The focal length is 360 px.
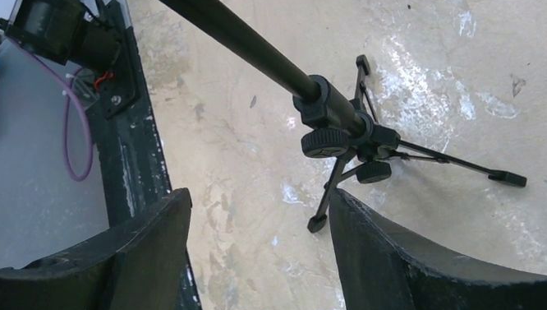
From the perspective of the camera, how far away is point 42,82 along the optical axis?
0.628m

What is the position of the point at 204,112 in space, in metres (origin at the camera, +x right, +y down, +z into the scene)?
(-0.084, -0.051, 0.426)

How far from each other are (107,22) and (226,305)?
1.458ft

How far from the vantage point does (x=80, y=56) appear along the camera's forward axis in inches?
18.86

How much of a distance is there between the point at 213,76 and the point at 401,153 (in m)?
0.241

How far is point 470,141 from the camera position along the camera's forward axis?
28.1 centimetres

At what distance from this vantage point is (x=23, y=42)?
40.7cm

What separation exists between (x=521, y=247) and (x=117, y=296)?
274 millimetres

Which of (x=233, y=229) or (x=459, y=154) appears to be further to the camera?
(x=233, y=229)

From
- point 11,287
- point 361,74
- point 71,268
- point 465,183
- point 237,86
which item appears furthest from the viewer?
point 237,86

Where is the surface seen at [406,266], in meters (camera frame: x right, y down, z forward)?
(0.028, 0.024, 0.077)

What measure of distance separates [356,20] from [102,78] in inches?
15.04

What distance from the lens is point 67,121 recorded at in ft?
1.845

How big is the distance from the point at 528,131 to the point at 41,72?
2.399 feet

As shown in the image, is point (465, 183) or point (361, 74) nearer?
point (465, 183)

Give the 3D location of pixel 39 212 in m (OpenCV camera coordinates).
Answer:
(-0.374, 0.092, 0.552)

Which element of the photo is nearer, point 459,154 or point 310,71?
point 459,154

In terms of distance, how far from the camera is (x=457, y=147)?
0.284m

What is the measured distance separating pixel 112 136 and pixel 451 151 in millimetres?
424

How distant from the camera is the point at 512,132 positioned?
26.8 cm

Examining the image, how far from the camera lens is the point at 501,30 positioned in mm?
285

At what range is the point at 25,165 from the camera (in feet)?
1.981

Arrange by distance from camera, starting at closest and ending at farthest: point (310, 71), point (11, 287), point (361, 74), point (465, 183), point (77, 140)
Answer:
point (11, 287)
point (465, 183)
point (361, 74)
point (310, 71)
point (77, 140)
